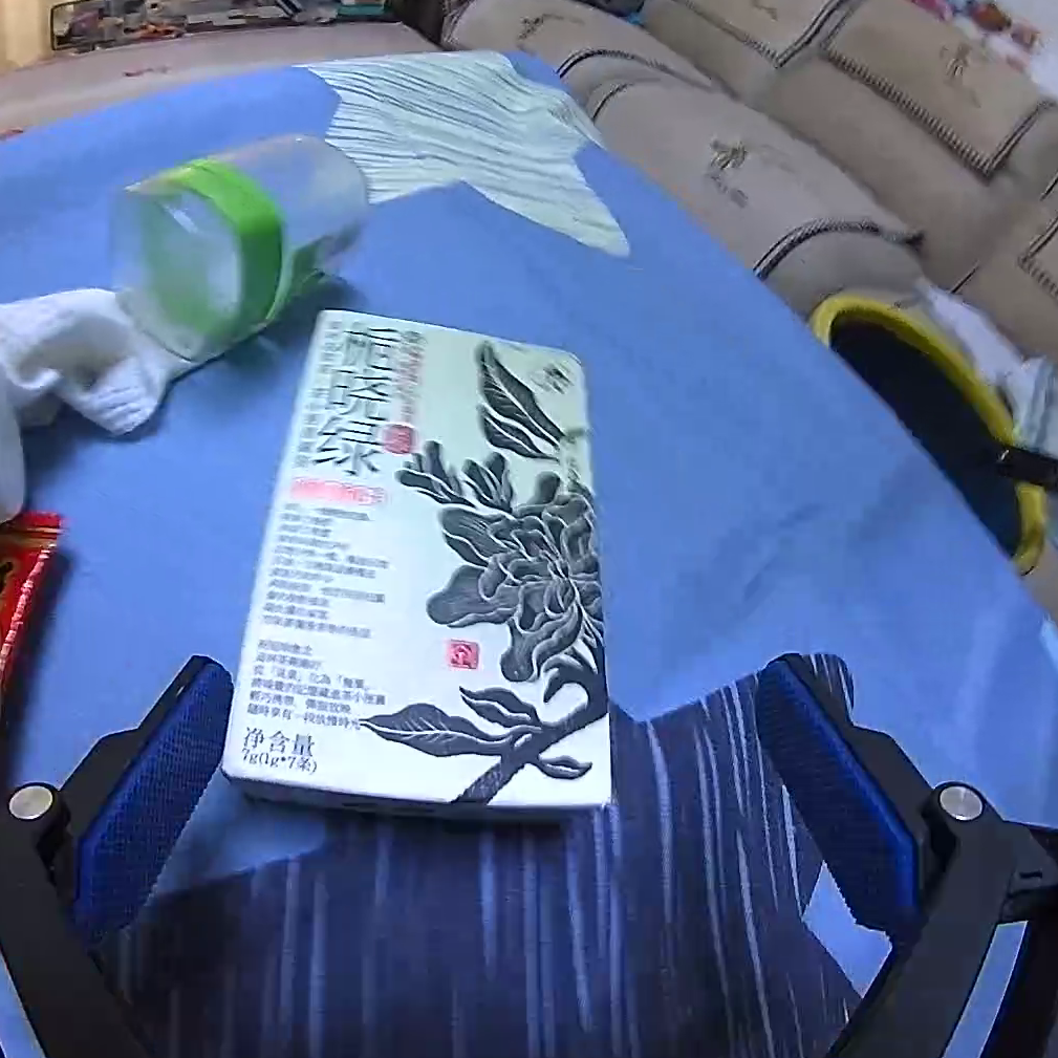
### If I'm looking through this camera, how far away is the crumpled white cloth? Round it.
5 inches

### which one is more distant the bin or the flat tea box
The bin

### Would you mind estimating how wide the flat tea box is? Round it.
3 inches

